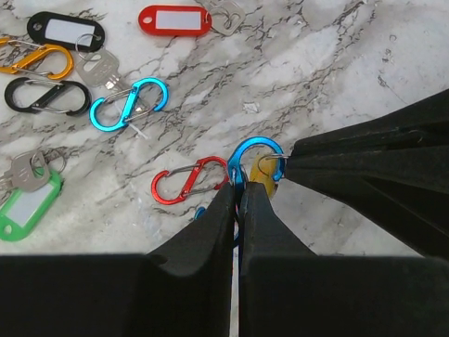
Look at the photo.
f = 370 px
The red key tag located at (158, 19), compared to the yellow key tag located at (261, 174), appears on the left side in the image.
With respect to the red carabiner, the green key tag located at (24, 210) is positioned to the left in the frame.
the depth move for the yellow key tag located at (261, 174) to reach the red key tag located at (158, 19), relative to the camera, is farther
Sliding the yellow key tag located at (261, 174) over to the red key tag located at (158, 19) would move it in the image in this vertical direction: up.
Toward the green key tag located at (24, 210), the red key tag located at (158, 19) must move in the image in this vertical direction: down.
In this shot, the vertical image direction of the red key tag located at (158, 19) with respect to the red carabiner is up.
toward the red carabiner, the camera-relative depth direction for the yellow key tag located at (261, 174): farther
